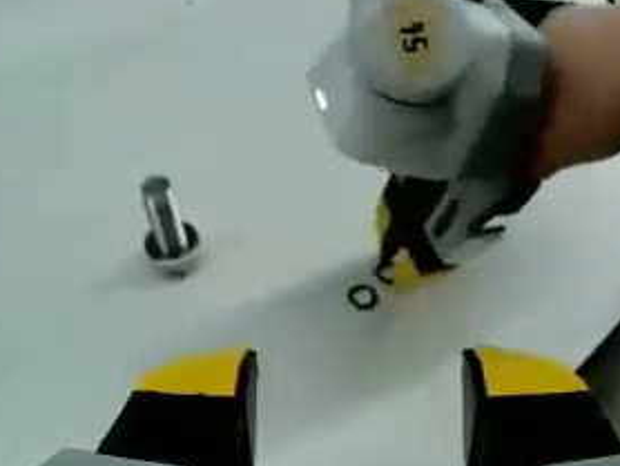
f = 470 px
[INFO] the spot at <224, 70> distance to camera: 17.9 in.
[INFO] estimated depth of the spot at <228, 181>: 14.0 in.
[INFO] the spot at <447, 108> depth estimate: 5.7 in.
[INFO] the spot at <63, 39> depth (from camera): 19.6 in.
